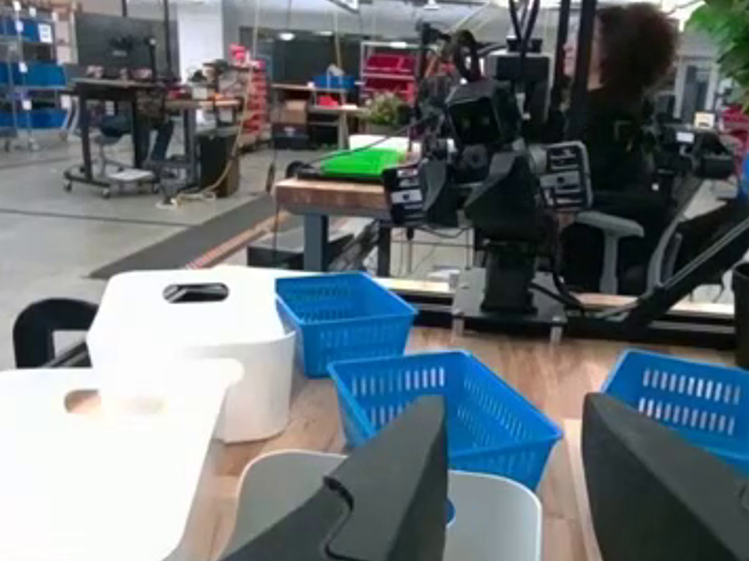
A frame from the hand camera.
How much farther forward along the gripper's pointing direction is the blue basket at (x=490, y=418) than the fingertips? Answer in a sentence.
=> Along the gripper's pointing direction, the blue basket at (x=490, y=418) lies ahead of the fingertips by 35.5 centimeters.
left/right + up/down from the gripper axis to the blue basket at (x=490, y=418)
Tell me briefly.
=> Shift 1.1 centimeters to the right and 19.5 centimeters down.
